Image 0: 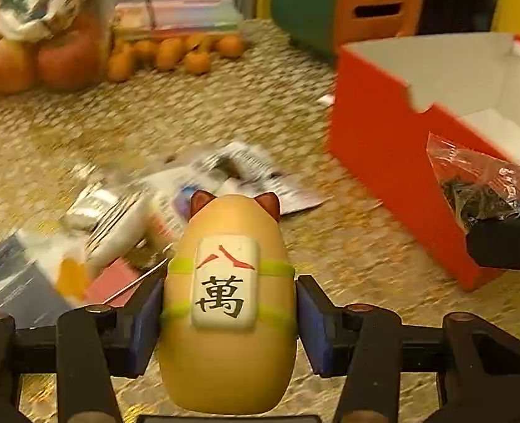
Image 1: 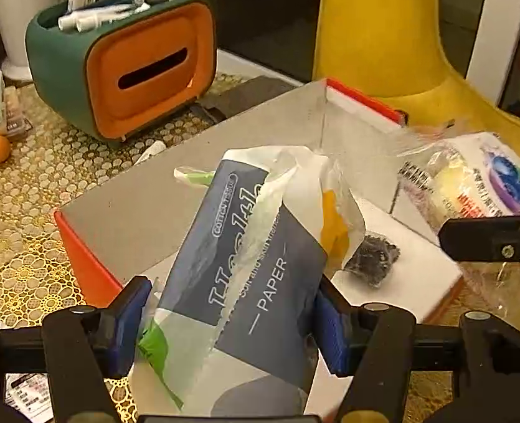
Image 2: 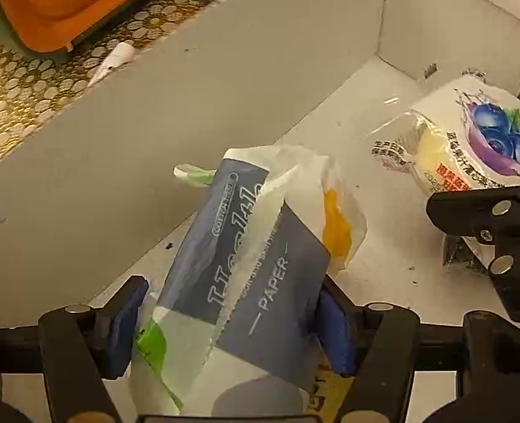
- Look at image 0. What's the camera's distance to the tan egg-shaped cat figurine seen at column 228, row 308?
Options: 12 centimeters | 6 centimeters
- 12 centimeters
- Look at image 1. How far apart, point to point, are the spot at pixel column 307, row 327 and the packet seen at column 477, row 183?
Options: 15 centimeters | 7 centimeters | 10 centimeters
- 10 centimeters
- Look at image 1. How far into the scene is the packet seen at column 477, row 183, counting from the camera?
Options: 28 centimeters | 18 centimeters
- 18 centimeters
